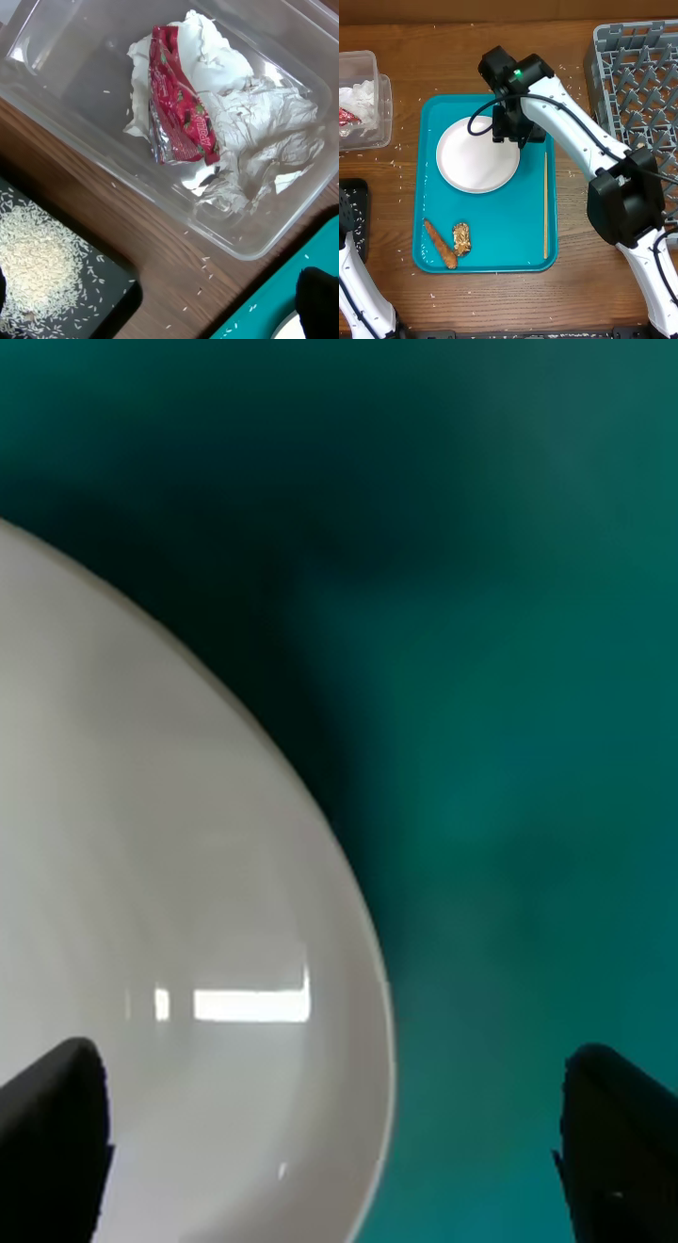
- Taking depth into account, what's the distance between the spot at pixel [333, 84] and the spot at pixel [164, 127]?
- Roughly 17.5cm in a straight line.
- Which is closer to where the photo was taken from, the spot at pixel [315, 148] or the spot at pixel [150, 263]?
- That would be the spot at pixel [315, 148].
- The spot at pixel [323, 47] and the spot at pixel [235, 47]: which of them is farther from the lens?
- The spot at pixel [235, 47] is deeper.
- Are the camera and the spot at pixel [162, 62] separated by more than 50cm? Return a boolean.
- false
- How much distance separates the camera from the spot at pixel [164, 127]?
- It's 27.5cm away.
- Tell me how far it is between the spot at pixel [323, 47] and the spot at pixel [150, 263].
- approx 27.0cm
